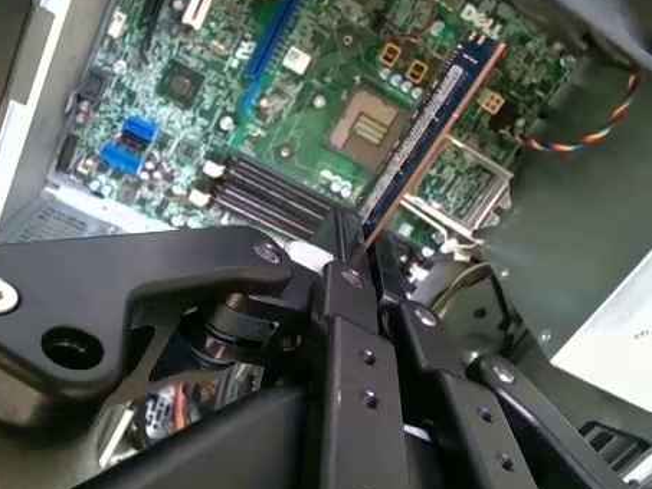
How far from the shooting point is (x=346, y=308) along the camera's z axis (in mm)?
108

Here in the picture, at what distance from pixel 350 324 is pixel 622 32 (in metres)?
0.161

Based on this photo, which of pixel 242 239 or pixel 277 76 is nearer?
pixel 242 239

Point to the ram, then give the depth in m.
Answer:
[438,121], 0.139 m

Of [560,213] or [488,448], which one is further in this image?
[560,213]

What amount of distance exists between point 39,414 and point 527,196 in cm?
31.9

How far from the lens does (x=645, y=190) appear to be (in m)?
0.254

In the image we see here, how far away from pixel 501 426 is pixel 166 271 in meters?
0.059

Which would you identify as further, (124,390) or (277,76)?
(277,76)

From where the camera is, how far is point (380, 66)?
0.334 meters

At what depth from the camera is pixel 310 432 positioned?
0.076 m

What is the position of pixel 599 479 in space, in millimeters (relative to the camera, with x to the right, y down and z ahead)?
(45, 39, 92)

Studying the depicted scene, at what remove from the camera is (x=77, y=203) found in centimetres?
37.2

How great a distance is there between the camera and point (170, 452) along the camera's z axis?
0.066m

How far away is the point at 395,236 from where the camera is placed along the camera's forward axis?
378mm

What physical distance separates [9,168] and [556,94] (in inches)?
11.89

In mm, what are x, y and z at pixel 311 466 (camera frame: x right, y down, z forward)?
(-2, 27, 68)

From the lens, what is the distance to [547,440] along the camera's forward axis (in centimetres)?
9.9
